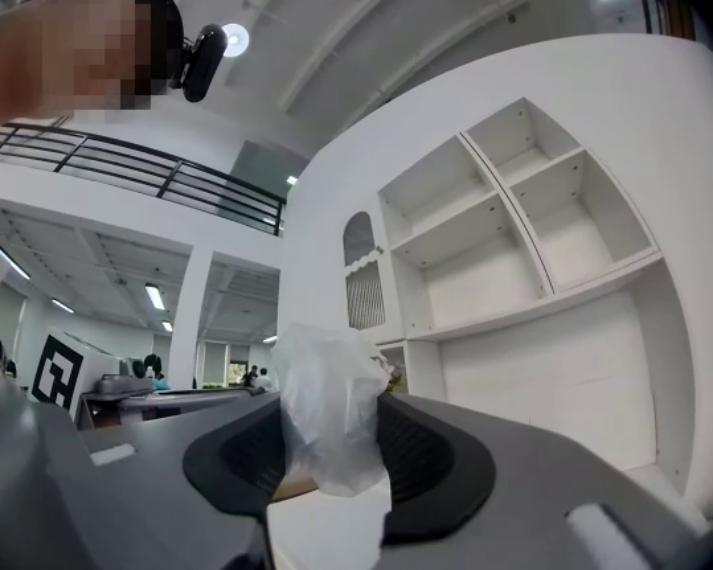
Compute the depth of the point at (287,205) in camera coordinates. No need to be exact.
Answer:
Somewhere near 9 ft.
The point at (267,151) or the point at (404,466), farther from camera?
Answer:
The point at (267,151) is the farther one.
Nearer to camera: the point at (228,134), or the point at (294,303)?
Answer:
That's the point at (294,303).
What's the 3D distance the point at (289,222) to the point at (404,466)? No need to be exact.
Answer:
Close to 9 ft.
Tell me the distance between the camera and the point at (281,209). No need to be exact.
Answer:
Around 9 ft.
